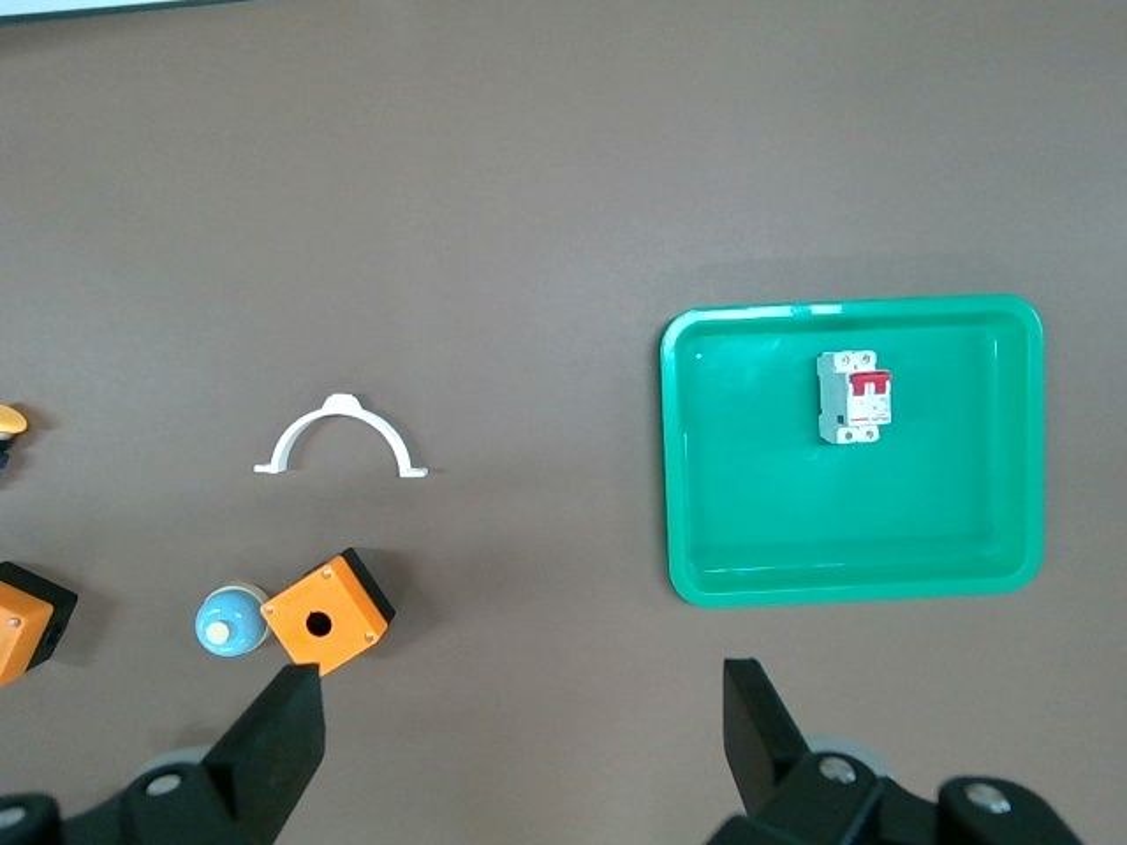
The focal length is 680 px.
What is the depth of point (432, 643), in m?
0.633
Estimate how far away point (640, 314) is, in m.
0.610
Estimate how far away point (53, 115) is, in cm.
59.7
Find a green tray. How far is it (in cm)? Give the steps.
Position in the image: (784, 518)
Edge pixels: (666, 459), (1040, 442)
Size in the image = sqrt((1040 - 666)**2 + (459 - 442)**2) = 374 px
Actual size ~ 32.8 cm
Depth = focal length * actual size / size in the image = 680 * 32.8 / 374 = 59.6 cm
